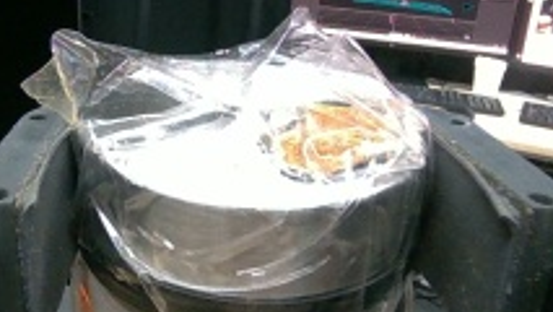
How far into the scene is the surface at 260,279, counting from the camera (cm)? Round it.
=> ~8 cm
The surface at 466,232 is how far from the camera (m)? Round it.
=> ~0.09 m
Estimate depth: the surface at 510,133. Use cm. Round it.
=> ~144 cm
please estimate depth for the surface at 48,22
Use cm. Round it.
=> ~118 cm
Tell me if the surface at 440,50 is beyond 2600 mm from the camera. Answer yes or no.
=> no
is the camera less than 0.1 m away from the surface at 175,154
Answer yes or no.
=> yes
